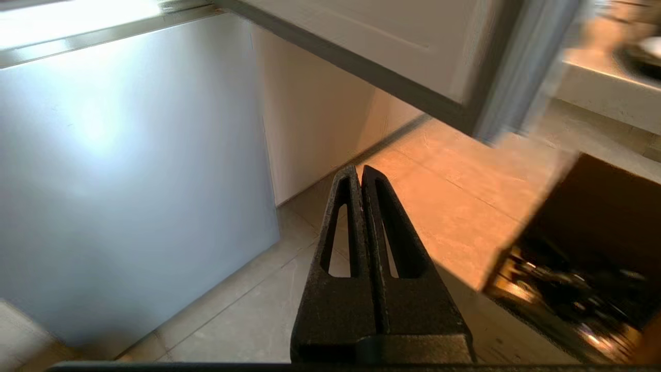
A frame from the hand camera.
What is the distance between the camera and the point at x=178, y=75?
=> Depth: 628 millimetres.
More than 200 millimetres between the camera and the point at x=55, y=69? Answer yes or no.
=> Yes
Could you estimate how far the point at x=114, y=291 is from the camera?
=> Somewhere near 779 millimetres.
